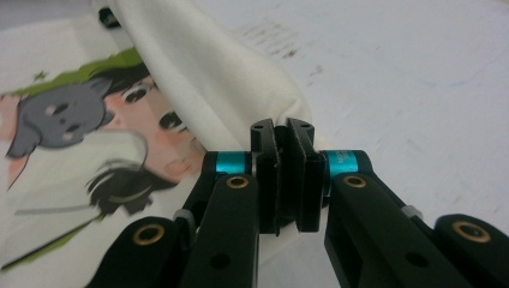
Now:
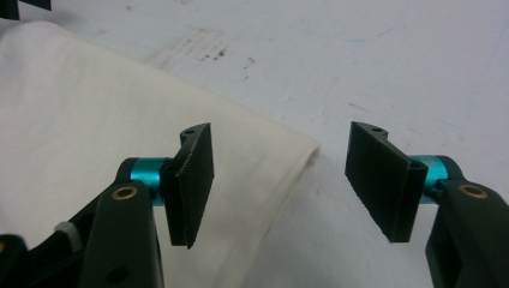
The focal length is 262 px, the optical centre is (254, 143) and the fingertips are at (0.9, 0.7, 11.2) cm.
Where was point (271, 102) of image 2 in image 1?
[330, 115]
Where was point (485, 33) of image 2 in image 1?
out of view
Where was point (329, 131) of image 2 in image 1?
[381, 160]
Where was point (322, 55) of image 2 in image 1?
[390, 86]
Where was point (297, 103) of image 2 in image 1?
[354, 124]
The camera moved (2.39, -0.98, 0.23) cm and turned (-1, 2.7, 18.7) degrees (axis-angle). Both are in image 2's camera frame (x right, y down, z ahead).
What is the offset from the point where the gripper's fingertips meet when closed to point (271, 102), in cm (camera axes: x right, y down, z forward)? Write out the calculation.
Same point in image 1: (330, 115)
Lens distortion: small
Corrected for the turn = (330, 115) rotated by (1, -2.7, -18.7) degrees = (304, 90)
Disparity in x = 304 - 271 = 33 px
Pixels from centre = 304 - 254 = 50 px
Depth = (focal length * move right - pixels from centre * move ahead) / disparity = (262 * 2.39 - 50 * 0.23) / 33 = (626.18 - 11.5) / 33 = 614.68 / 33 = 18.6 cm
Right of the camera = (x - centre x) * depth / focal length = (271 - 254) * 18.6 / 262 = 1.2 cm
Down from the camera = (y - centre y) * depth / focal length = (102 - 143) * 18.6 / 262 = -2.9 cm
From the fingertips = (right, down, depth) - fingertips = (1.2, -2.9, 18.6) - (0.9, 0.7, 11.2) = (0.3, -3.6, 7.4) cm
Between the fingers? no
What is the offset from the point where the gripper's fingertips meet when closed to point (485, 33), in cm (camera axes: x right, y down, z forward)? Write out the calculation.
Same point in image 1: out of view, so can't triangulate
Estimated depth ~ 19.6 cm
Right of the camera ~ 17.5 cm
Down from the camera ~ -8.4 cm
From the fingertips = (right, down, depth) - fingertips = (17.5, -8.4, 19.6) - (0.9, 0.7, 11.2) = (16.6, -9.1, 8.4) cm
Between the fingers? no
